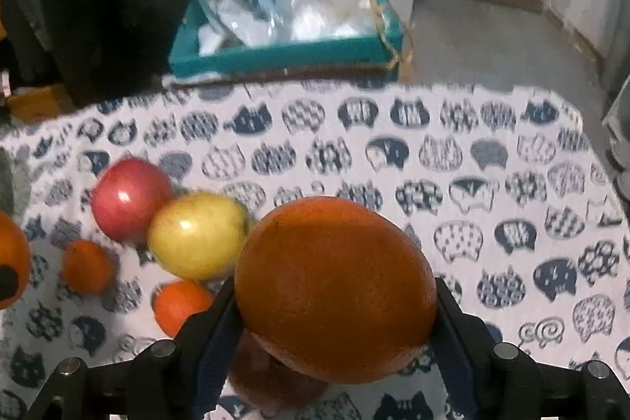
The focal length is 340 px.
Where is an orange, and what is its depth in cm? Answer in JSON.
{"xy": [335, 291], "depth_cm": 8.5}
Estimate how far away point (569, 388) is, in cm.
5.8
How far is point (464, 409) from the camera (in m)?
0.066
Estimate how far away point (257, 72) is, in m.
0.465
